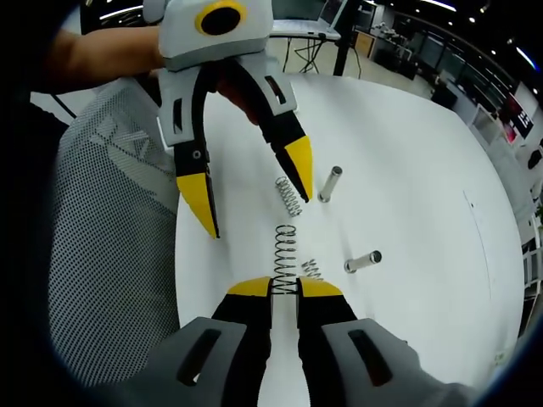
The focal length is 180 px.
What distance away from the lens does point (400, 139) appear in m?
0.307

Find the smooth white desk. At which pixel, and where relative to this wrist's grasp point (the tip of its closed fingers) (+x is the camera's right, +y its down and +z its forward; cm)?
[407,169], offset (23.4, -12.2, 13.9)

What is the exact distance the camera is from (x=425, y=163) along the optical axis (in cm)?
28.0

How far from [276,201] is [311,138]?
13.3 cm

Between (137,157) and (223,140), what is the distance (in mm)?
141

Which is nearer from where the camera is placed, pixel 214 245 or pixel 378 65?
pixel 214 245

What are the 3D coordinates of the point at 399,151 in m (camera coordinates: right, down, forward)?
(0.238, -0.100, 0.286)

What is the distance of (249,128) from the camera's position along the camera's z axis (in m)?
0.289

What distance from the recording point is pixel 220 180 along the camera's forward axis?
23.5 cm

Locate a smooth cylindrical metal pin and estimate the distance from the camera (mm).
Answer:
[331, 185], 193 mm

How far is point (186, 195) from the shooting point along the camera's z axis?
107 millimetres

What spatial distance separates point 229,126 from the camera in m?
0.292

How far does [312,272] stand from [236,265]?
8.2 centimetres

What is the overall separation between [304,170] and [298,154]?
1.3 cm

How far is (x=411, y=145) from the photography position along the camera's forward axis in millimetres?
302

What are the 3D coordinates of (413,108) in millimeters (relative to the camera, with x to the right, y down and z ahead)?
(442, -304, 403)

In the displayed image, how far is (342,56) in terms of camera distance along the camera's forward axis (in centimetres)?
44.4

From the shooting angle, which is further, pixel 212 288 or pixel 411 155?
pixel 411 155

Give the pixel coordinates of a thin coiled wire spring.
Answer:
(286, 246)

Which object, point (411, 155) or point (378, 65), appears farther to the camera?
point (378, 65)
